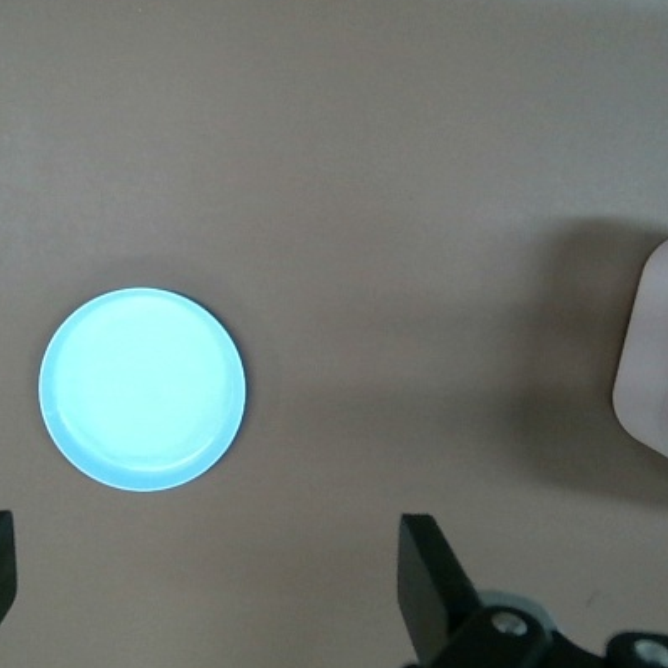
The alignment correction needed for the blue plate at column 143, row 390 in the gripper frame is 8.6 centimeters to the left and 5.5 centimeters down.
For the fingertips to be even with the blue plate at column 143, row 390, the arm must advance 43.3 centimeters.
